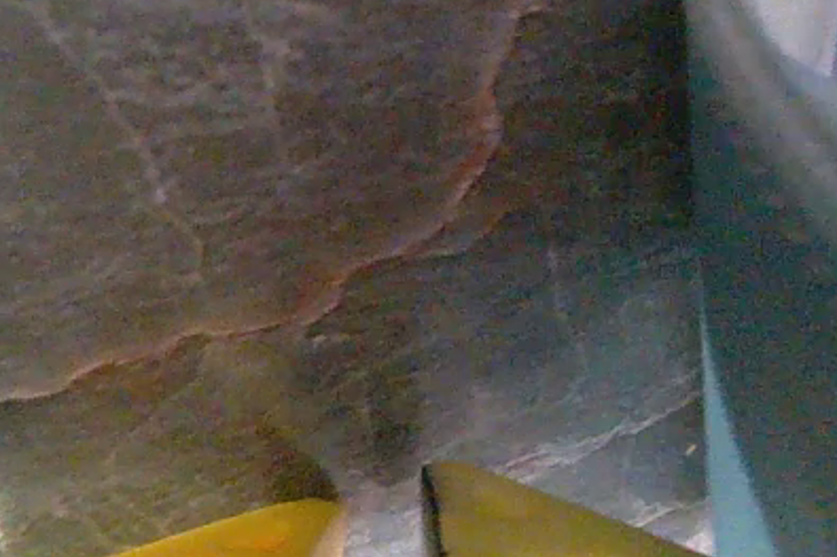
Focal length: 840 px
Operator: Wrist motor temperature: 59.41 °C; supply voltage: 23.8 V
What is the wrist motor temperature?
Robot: 59.41 °C
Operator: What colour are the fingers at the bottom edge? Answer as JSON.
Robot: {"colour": "yellow"}
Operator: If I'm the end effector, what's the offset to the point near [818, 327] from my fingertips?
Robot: 3.6 centimeters to the right; 3.4 centimeters up; 1.3 centimeters back.
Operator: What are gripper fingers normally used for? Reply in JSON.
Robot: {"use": "grasping and holding objects"}
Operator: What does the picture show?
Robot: A blurry, grainy close view of a dark stone-like surface with pale and reddish veins, with yellow gripper fingers at the bottom and something blue-green on the right.
